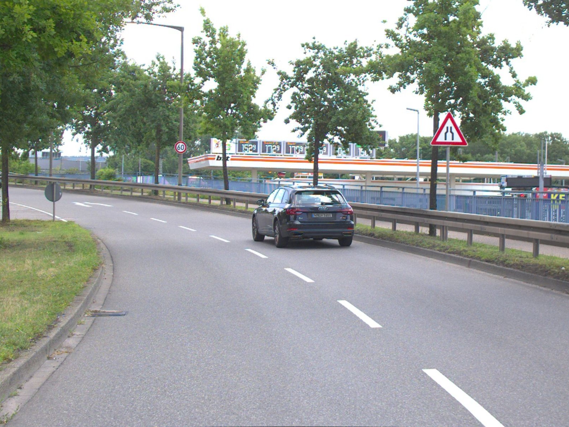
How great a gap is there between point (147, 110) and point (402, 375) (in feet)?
217

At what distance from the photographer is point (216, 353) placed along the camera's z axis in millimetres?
10994

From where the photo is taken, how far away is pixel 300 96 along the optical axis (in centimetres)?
4082

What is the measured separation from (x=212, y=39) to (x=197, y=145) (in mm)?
7878

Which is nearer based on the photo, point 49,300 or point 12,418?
point 12,418

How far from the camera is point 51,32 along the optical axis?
16235 millimetres

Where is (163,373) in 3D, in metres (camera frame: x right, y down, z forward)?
(-0.99, 1.29, 9.92)

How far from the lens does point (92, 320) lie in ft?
45.4

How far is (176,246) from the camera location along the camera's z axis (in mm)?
27541

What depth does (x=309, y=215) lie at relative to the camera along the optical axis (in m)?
26.9

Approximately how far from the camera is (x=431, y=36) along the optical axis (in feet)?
91.0

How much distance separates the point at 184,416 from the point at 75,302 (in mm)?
6366

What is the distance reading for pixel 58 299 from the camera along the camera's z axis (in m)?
14.3

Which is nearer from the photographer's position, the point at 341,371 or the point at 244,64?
the point at 341,371

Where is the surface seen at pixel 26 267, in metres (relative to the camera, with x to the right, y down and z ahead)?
(-4.20, 0.87, 19.83)

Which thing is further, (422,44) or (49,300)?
(422,44)

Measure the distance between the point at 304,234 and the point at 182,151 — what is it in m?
36.9

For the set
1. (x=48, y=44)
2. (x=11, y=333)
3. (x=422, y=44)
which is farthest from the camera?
(x=422, y=44)

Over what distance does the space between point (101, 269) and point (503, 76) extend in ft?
41.5

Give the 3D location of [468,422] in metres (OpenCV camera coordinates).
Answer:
(1.18, 1.33, 7.83)

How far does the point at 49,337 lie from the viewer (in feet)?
37.0

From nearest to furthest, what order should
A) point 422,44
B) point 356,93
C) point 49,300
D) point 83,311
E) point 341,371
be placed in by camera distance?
point 341,371, point 83,311, point 49,300, point 422,44, point 356,93

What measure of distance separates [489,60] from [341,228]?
16.4ft
